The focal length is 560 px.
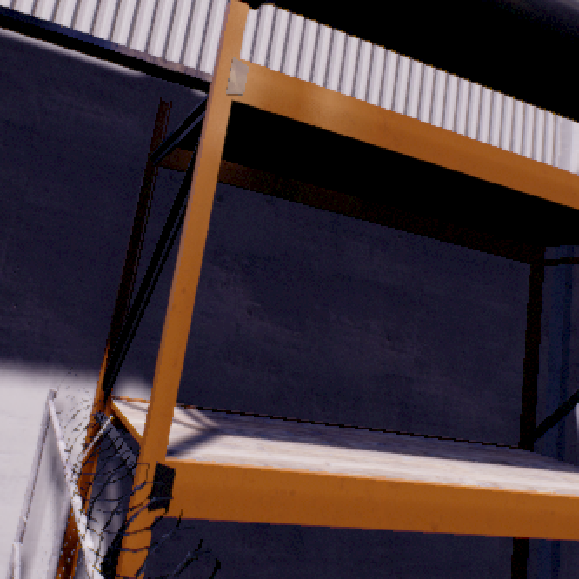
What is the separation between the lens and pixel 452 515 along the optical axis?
3.67 meters

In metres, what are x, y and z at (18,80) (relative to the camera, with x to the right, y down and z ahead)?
(-2.25, -1.73, 4.22)

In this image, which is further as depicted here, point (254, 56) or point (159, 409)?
point (254, 56)

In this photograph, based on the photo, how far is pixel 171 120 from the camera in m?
4.81

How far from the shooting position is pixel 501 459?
5.31m

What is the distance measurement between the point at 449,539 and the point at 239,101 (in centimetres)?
499

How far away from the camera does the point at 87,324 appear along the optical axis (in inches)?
178

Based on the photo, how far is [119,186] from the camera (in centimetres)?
461

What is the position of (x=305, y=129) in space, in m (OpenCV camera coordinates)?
(0.11, -1.15, 3.87)

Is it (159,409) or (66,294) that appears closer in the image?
(159,409)

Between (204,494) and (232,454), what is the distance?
0.44 m

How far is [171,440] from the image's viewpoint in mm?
3428

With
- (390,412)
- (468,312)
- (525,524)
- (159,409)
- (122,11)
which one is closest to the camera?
(159,409)

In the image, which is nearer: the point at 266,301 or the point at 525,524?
the point at 525,524

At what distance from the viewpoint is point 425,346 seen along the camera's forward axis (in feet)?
19.8

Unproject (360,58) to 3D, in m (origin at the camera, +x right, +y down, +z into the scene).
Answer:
(0.75, -2.47, 5.72)

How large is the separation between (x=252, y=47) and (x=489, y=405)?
14.7 ft

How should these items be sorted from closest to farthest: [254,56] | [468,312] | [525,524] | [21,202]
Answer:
[525,524]
[21,202]
[254,56]
[468,312]

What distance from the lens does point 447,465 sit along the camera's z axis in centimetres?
450

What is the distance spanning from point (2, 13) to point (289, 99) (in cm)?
259

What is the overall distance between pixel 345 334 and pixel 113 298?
7.42ft

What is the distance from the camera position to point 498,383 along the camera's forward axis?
6.44 meters

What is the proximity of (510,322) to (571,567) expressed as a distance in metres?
2.51
